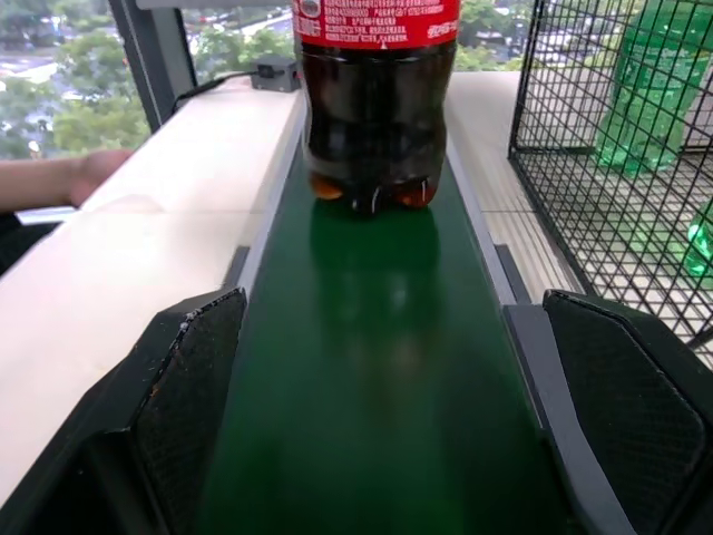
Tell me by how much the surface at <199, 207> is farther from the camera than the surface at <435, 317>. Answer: 18.9 centimeters.
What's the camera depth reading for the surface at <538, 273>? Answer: 26.6 centimeters.
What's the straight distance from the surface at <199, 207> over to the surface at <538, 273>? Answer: 24.3 centimeters.
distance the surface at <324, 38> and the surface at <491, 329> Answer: 11.9 centimeters.
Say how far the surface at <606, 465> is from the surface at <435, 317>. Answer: 7.3 centimeters.
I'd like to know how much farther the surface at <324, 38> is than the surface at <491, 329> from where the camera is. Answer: 2.2 centimeters.
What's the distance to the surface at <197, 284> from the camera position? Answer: 25.7 centimeters.
